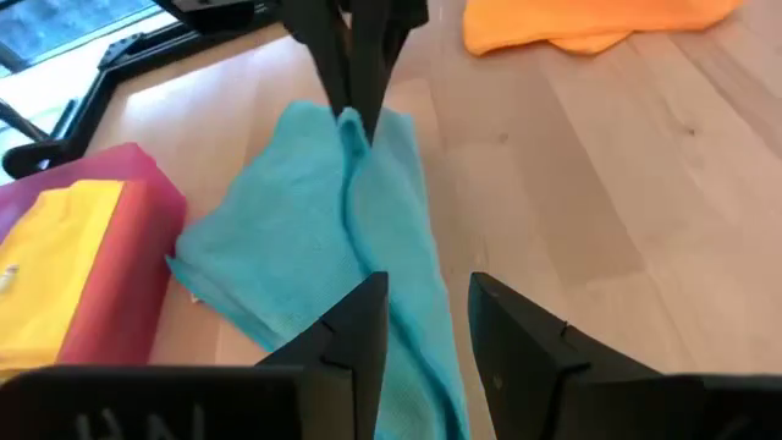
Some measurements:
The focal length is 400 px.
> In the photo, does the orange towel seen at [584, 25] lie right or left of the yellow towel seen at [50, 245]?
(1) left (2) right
2
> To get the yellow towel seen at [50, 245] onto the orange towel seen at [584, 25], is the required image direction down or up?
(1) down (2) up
2
